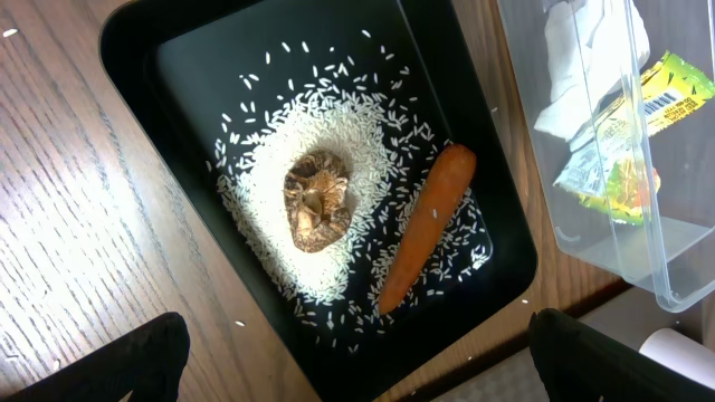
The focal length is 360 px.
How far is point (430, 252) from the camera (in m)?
0.266
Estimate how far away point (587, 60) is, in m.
0.224
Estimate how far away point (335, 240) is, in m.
0.237
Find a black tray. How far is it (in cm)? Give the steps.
Location: (416, 26)
Edge pixels: (209, 227), (469, 58)
Apparent size = √((469 − 209)² + (227 − 58)²) = 310 px
Actual size ≈ 19.6 cm
Depth = focal length × actual size / apparent size = 360 × 19.6 / 310 = 22.8 cm
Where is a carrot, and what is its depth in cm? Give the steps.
Location: (445, 185)
Edge pixels: (382, 312), (465, 147)
Apparent size = √((465 − 382)² + (312 − 147)²) = 185 px
Actual size ≈ 13.5 cm
Depth = focal length × actual size / apparent size = 360 × 13.5 / 185 = 26.3 cm
